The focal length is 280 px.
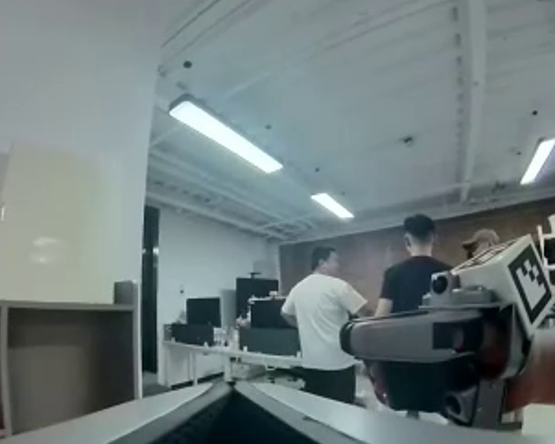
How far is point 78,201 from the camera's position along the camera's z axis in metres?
0.47

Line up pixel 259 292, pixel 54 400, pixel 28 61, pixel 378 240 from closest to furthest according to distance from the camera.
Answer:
pixel 54 400 < pixel 28 61 < pixel 259 292 < pixel 378 240

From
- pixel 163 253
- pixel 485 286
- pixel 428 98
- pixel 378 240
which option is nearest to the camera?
pixel 485 286

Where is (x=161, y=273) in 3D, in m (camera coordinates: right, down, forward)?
(-1.614, 0.723, 3.613)

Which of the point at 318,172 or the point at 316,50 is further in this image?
the point at 318,172

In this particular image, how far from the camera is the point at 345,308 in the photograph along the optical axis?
1.86 metres

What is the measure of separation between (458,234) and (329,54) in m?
4.16

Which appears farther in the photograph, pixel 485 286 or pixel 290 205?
pixel 290 205

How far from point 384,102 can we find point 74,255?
8.531ft

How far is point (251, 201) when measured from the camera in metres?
4.05

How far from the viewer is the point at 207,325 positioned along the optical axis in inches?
117.92

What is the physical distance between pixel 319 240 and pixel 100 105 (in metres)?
4.95

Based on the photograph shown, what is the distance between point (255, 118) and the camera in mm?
2495

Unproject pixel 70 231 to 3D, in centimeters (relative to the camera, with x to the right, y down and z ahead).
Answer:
(-40.1, 1.4, 45.2)

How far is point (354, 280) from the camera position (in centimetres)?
518.7

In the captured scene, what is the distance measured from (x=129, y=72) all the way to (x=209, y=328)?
109.19 inches

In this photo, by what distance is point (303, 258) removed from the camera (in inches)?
202.76

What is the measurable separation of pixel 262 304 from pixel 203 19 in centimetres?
247.0

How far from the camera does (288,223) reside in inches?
196.89

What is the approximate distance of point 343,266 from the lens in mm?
5355

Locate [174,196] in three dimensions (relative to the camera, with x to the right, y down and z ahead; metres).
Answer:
(-1.428, -0.375, 3.689)

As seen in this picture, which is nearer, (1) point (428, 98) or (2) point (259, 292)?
(1) point (428, 98)

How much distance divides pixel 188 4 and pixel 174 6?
87 mm
